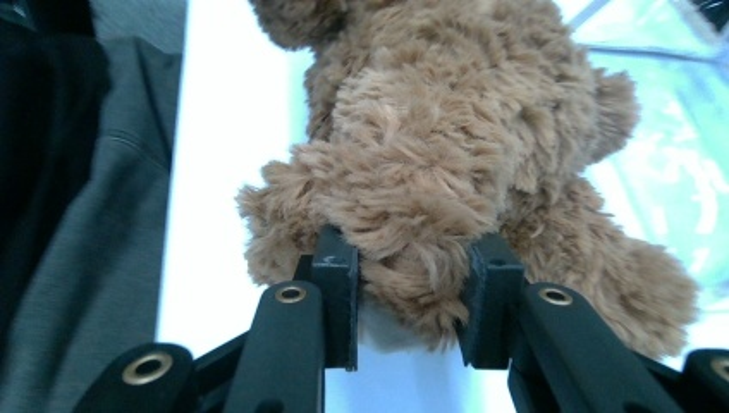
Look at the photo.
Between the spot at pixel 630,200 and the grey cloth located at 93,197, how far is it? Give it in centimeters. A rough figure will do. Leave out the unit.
39
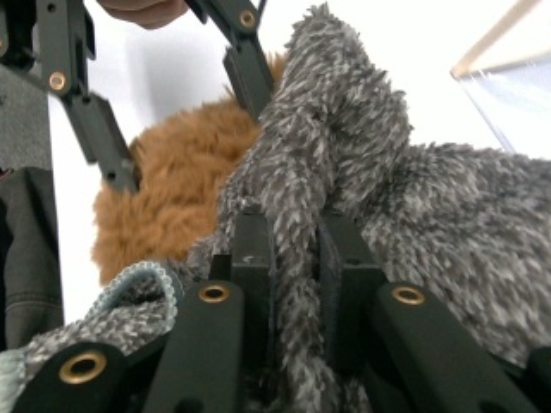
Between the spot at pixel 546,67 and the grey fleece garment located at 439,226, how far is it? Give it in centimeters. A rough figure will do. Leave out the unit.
30
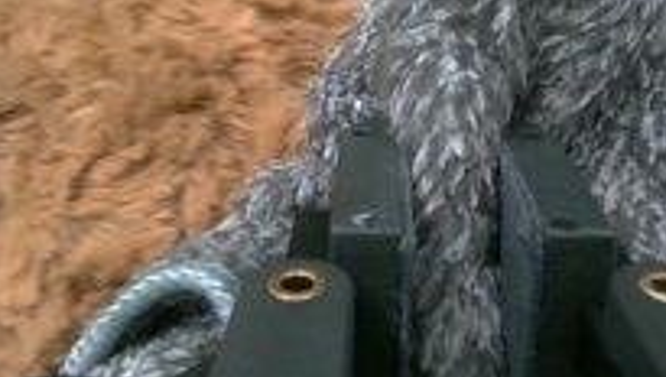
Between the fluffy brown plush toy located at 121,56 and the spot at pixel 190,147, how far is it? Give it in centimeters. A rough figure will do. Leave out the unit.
3
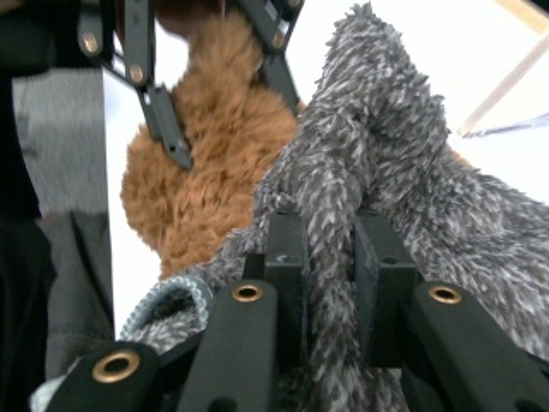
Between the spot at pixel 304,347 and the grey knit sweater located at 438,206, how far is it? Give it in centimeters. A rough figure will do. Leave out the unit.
6
